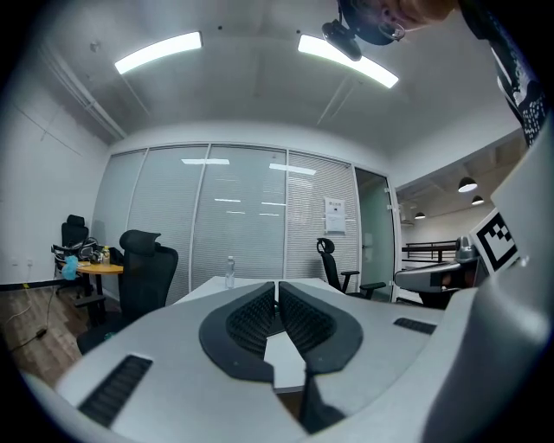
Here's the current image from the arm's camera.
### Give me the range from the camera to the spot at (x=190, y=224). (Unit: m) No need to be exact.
around 1.38 meters

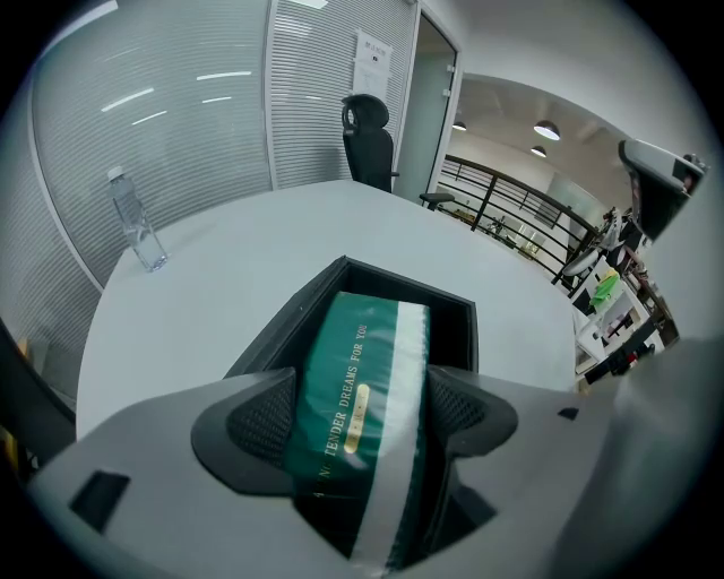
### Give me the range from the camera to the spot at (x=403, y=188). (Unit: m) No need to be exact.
around 2.09 meters

